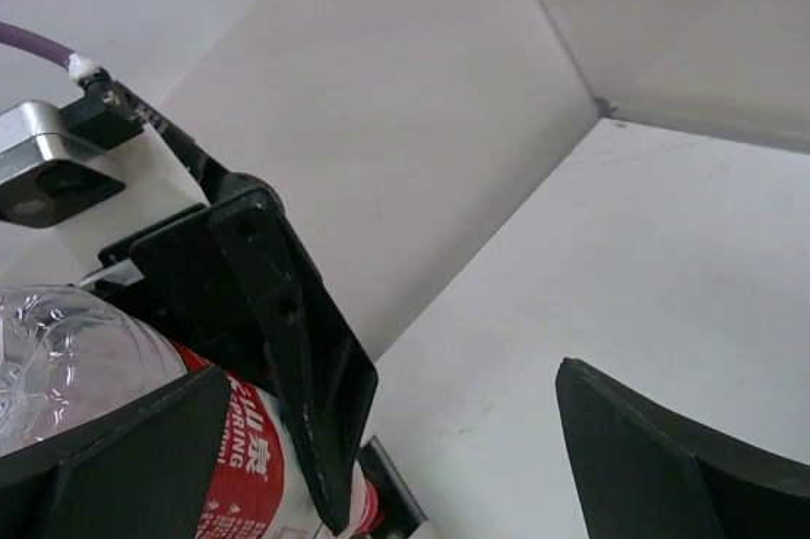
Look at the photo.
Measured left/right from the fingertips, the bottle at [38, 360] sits 3.5in left.
